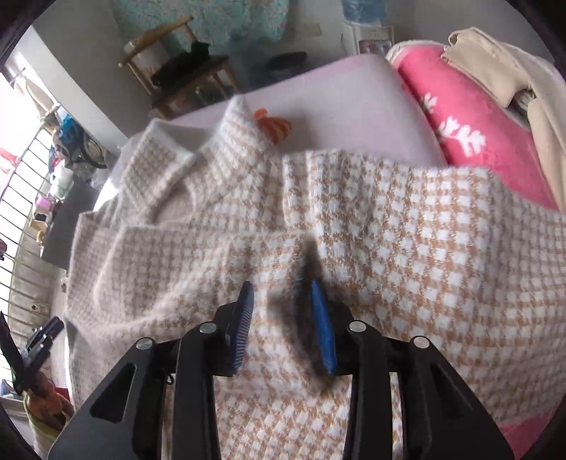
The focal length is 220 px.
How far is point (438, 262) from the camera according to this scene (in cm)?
9.6

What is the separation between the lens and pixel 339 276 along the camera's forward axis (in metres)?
0.122

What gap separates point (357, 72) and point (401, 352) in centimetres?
32.2

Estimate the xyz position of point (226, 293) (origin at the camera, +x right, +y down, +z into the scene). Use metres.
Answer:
(-0.036, 0.039, 0.137)

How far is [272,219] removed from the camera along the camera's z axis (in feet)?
0.538

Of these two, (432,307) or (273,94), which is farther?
(273,94)

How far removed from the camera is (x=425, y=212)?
0.113m

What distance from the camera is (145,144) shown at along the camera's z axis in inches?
9.37

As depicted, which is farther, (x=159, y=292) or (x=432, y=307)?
(x=159, y=292)

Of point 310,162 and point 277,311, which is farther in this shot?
point 310,162

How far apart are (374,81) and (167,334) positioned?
0.334 metres

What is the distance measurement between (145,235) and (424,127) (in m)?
0.276

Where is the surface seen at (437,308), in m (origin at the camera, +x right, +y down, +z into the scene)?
(0.081, 0.039, 0.087)

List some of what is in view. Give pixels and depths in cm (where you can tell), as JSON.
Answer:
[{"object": "pink flowered blanket", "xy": [460, 117]}, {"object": "coat", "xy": [407, 255], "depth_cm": 11.1}, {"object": "beige garment", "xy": [513, 71]}]

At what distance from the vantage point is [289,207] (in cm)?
16.0

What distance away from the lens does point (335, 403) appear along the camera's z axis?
94mm

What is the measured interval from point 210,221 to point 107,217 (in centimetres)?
21.3

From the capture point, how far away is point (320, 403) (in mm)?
98
